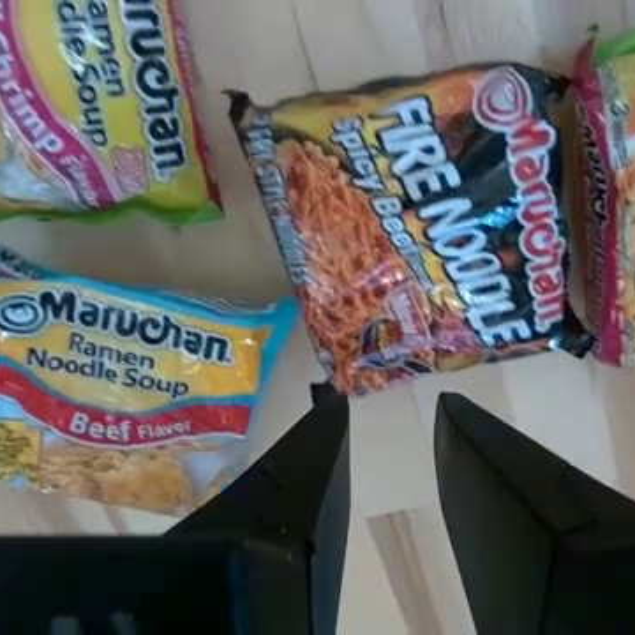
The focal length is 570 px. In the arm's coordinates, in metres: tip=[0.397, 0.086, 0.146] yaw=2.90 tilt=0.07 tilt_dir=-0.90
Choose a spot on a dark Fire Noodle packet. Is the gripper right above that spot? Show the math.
Dark Fire Noodle packet: at (431, 223)
Spot straight below the gripper: (388, 282)
Offset right in the image ≈ 0.014 m
Offset up in the image ≈ 0.023 m
Image right, in the arm's axes = (cos(yaw), sin(yaw)) = (cos(2.90), sin(2.90)) = (-0.971, 0.239)
Image up, in the arm's axes = (-sin(yaw), cos(yaw)) = (-0.239, -0.971)
Move = offset right × image right + offset up × image up = 0.014 × (-0.971, 0.239) + 0.023 × (-0.239, -0.971) = (-0.019, -0.019) m
Target = tip + move = (0.397, 0.086) + (-0.019, -0.019) = (0.378, 0.067) m
Length of the move = √((-0.019)² + (-0.019)²) = 0.027 m
Lined up (within 0.02 m)? 0.027 ≥ 0.02, so no
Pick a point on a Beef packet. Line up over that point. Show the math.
Beef packet: at (104, 381)
Spot straight below the gripper: (388, 282)
Offset right in the image ≈ -0.117 m
Offset up in the image ≈ -0.047 m
Image right, in the arm's axes = (cos(yaw), sin(yaw)) = (cos(2.90), sin(2.90)) = (-0.971, 0.239)
Image up, in the arm's axes = (-sin(yaw), cos(yaw)) = (-0.239, -0.971)
Move = offset right × image right + offset up × image up = -0.117 × (-0.971, 0.239) + (-0.047) × (-0.239, -0.971) = (0.125, 0.018) m
Target = tip + move = (0.397, 0.086) + (0.125, 0.018) = (0.522, 0.104) m
Length of the move = √(0.125² + 0.018²) = 0.126 m
Lined up before the move (within 0.02 m)? 0.126 ≥ 0.02, so no
